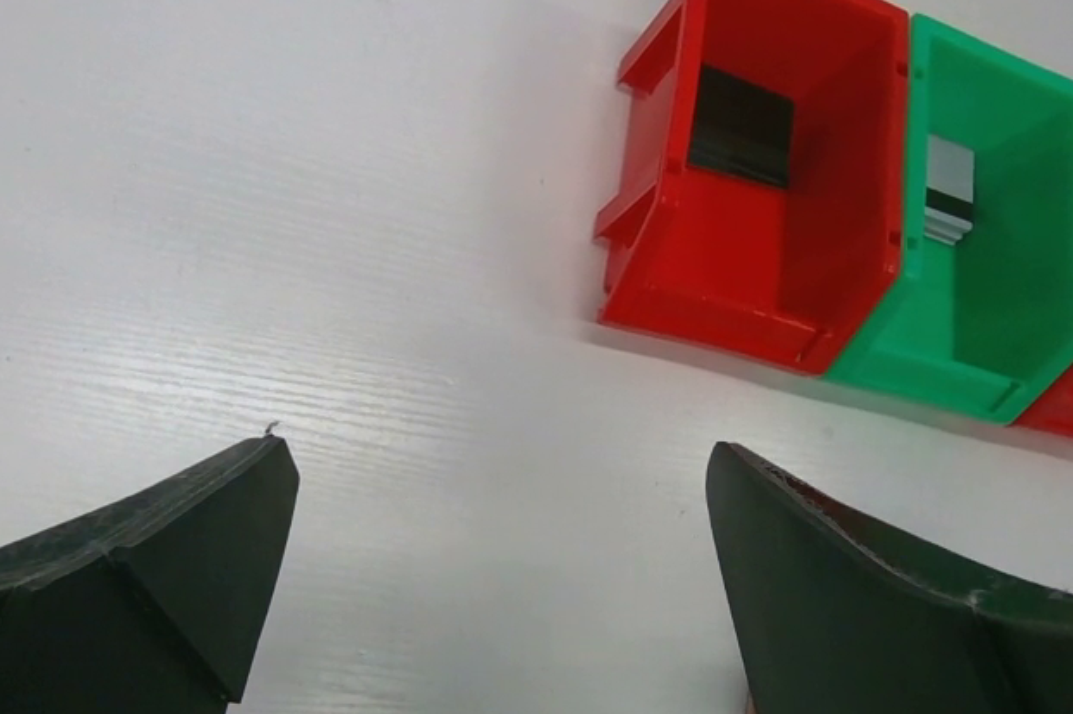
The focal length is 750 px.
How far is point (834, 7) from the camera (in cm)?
35.5
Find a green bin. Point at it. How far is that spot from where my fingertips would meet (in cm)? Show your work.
Where the fingertips would meet: at (497, 454), depth: about 14.9 cm
Green bin: at (980, 326), depth: about 41.9 cm
Forward = object depth - fingertip depth = 41.9 - 14.9 = 27.0 cm
Right of the fingertips: about 26.4 cm
Down from the fingertips: about -4.1 cm
Straight-line distance = sqrt(forward^2 + right^2 + down^2) = sqrt(27.0^2 + 26.4^2 + (-4.1)^2) = 38.0 cm
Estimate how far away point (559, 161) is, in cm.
37.7
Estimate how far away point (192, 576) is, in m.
0.105
